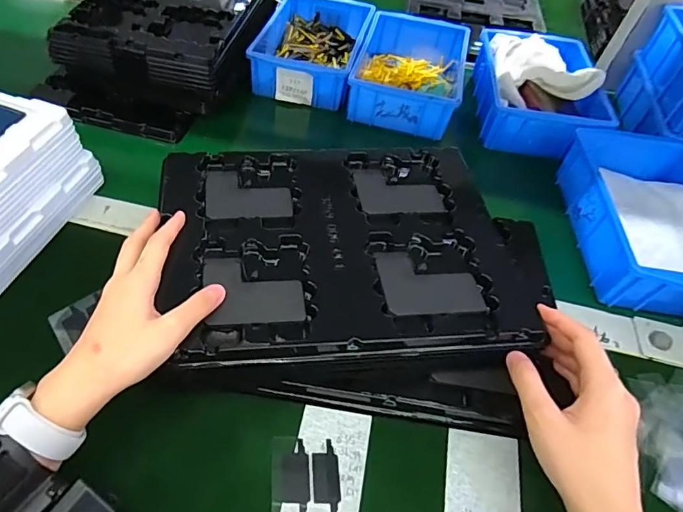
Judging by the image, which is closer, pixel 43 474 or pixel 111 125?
pixel 43 474

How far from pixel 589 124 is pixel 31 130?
23.54 inches

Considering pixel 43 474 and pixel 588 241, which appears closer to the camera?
pixel 43 474

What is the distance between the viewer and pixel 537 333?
37.4 cm

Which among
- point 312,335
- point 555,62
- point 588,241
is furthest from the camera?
point 555,62

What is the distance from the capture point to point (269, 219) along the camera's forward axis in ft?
1.330

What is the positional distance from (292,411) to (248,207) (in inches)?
6.94

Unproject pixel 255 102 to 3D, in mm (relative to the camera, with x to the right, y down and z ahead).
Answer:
(-123, -217, 635)

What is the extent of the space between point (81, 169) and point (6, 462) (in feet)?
0.967

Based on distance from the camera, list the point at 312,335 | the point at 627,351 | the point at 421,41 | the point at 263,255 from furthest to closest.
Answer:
the point at 421,41
the point at 627,351
the point at 263,255
the point at 312,335

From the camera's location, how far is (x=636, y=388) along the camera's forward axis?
43.6 cm

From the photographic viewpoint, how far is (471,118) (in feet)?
2.262

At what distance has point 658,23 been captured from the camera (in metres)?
0.651

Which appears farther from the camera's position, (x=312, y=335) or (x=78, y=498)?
(x=312, y=335)

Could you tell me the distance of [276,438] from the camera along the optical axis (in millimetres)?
357

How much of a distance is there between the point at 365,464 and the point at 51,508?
208mm

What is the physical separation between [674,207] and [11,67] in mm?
2094

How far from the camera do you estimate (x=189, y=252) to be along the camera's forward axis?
0.377 meters

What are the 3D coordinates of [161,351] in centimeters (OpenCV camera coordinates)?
(-12.2, 6.4, 30.6)

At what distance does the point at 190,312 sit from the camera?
322 millimetres

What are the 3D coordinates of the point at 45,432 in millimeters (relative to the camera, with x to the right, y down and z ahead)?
(-181, 107, 270)

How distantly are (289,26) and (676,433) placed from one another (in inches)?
26.48

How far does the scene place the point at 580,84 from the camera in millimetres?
617
